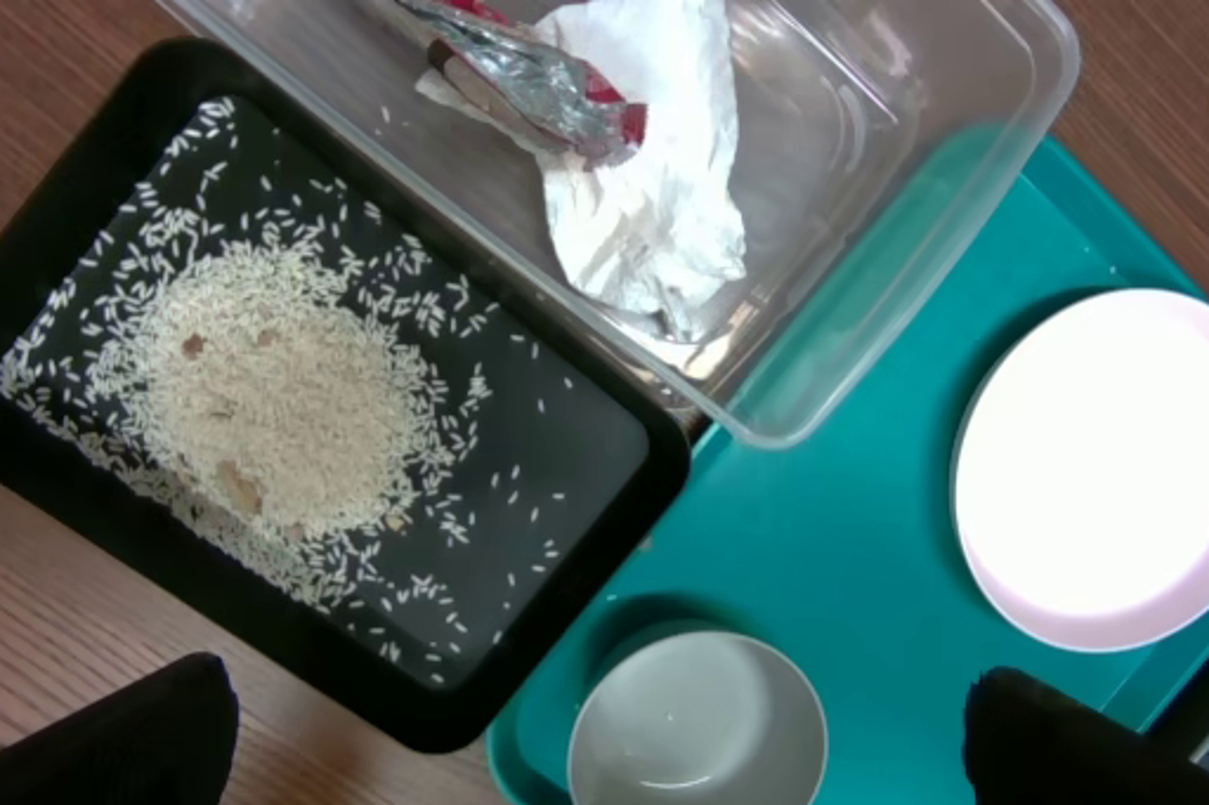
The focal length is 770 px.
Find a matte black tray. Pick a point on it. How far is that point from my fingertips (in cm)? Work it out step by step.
Where the fingertips would meet: at (597, 699), depth ≈ 9.5 cm
Matte black tray: at (558, 440), depth ≈ 36.2 cm
Forward = object depth − fingertip depth = 36.2 − 9.5 = 26.7 cm
Right of the fingertips ≈ -2.1 cm
Down from the fingertips ≈ -2.8 cm
Total distance = √(forward² + right² + down²) = √(26.7² + (-2.1)² + (-2.8)²) = 26.9 cm
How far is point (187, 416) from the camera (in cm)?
33.6
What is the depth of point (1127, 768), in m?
0.068
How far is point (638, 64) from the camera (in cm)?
30.3
